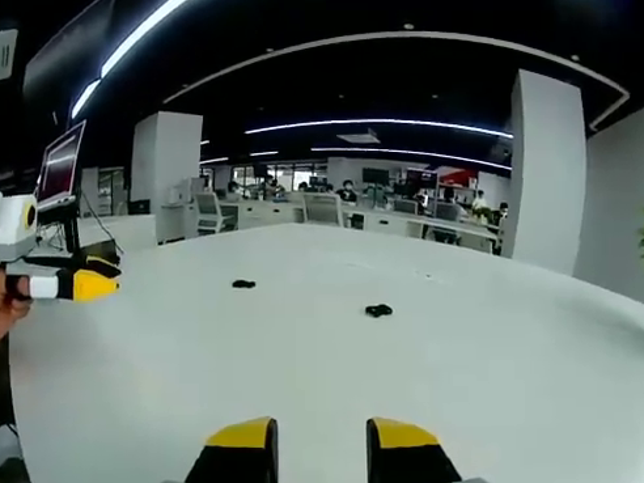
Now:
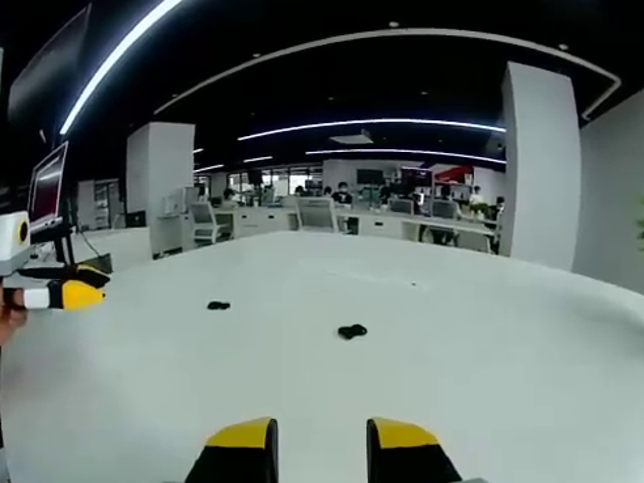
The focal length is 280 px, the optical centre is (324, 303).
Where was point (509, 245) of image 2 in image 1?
[511, 250]
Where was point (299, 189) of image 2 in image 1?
[302, 185]
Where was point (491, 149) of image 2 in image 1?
[497, 155]
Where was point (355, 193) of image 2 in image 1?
[359, 191]
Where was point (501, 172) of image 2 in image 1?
[506, 177]
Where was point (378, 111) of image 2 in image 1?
[387, 112]
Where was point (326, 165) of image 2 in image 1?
[331, 163]
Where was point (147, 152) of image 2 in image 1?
[154, 141]
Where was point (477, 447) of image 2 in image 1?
[500, 416]
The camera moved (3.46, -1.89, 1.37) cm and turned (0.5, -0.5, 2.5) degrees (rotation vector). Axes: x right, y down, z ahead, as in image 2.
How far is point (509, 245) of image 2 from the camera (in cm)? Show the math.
Same point in image 1: (511, 250)
Lens distortion: too large to triangulate
Estimated depth ≈ 197.2 cm
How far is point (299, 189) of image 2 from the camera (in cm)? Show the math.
Same point in image 1: (302, 185)
Lens distortion: too large to triangulate
Estimated depth ≈ 465.3 cm
